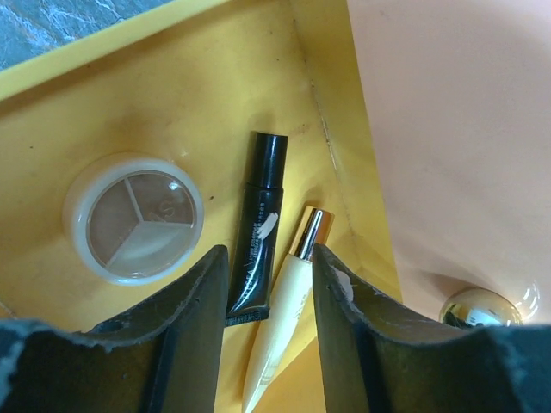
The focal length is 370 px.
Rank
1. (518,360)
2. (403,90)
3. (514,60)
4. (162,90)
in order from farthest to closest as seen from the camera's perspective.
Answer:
(162,90), (403,90), (514,60), (518,360)

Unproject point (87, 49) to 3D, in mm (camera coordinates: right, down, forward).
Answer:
(-33, -27, 64)

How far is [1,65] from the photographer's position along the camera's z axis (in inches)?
7.42

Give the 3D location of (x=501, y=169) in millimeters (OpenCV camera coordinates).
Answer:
(55, -9, 90)

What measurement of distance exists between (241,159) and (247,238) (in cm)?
3.8

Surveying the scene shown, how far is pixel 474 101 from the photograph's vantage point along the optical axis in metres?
0.086

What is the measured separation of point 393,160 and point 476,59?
37 millimetres

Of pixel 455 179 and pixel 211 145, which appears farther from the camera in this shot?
pixel 211 145

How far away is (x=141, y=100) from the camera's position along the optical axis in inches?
5.54

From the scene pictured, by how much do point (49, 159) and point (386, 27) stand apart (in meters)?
0.114

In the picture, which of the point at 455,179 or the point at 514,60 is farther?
the point at 455,179

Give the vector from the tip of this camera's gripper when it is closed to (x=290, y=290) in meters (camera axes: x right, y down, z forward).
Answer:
(0.011, 0.026, 0.051)

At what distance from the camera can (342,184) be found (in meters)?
0.221

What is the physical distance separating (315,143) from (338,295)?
0.124m

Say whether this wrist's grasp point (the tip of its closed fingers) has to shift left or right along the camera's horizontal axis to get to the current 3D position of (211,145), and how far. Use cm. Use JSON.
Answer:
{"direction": "left", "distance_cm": 2.6}

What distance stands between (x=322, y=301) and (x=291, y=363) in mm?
143

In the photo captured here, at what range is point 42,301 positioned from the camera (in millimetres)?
137

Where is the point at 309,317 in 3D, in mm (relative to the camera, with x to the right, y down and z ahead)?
(21, 71, 235)

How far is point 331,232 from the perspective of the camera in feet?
0.756

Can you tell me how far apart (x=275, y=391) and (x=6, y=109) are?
19.8 cm

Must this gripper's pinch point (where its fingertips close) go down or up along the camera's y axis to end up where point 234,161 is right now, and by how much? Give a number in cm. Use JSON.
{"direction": "up", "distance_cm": 4.0}

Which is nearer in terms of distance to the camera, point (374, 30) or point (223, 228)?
point (374, 30)

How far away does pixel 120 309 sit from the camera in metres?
0.156

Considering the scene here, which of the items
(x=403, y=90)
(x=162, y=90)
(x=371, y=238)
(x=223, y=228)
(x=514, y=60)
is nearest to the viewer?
(x=514, y=60)

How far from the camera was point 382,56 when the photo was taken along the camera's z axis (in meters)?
0.095

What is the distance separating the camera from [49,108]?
0.123 m

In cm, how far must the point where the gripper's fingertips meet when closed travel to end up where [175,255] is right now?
3.8
